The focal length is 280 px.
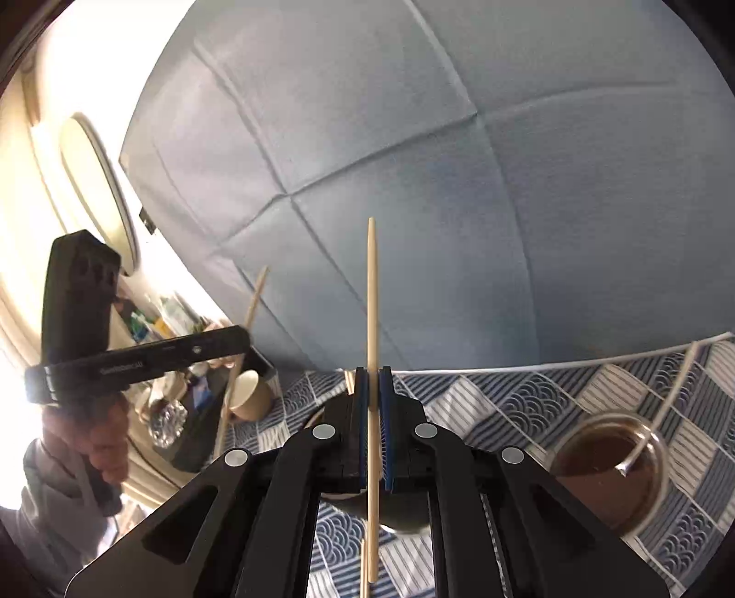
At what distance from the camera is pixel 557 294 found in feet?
0.78

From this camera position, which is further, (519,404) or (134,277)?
(134,277)

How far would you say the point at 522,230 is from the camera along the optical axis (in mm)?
212

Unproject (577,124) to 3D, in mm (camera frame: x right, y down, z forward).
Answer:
(153, -132, 130)

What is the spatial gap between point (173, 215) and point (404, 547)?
60.0 centimetres

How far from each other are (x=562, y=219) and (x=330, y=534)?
1.415 ft

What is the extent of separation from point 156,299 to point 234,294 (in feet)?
1.16

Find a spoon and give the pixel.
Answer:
(669, 402)

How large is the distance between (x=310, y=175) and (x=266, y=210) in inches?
3.40

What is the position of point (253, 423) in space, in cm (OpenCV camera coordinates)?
(-23.4, 24.3, 51.4)

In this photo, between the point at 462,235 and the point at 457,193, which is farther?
the point at 462,235

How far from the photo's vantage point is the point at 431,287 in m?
0.30

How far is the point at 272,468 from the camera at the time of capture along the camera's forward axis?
6.8 centimetres

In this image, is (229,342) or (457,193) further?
(457,193)

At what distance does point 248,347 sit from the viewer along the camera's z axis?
0.592ft

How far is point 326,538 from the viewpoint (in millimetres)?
270

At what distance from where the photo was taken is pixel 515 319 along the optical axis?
0.924 ft

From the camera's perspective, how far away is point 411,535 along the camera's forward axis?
0.780 feet
